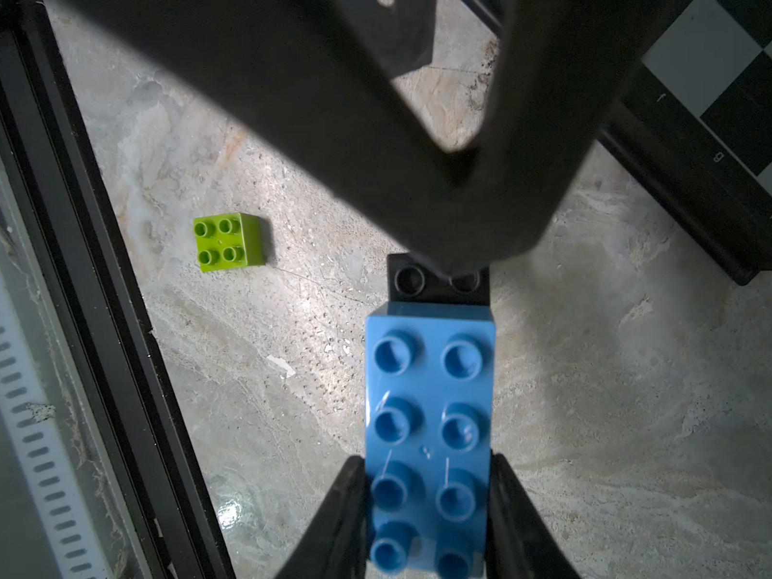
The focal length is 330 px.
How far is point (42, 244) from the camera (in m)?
0.232
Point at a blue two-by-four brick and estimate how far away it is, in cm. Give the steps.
Pixel: (429, 342)
Endpoints: (366, 438), (489, 443)
Size in the image = √((489 - 366)² + (443 - 438)²) = 123 px
True size ≈ 2.7 cm
Distance from the camera = focal length · true size / size in the image = 330 · 2.7 / 123 = 7.2 cm
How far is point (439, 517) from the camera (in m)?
0.073
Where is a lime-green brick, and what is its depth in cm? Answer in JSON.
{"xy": [226, 234], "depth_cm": 20.8}
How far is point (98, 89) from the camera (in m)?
0.219
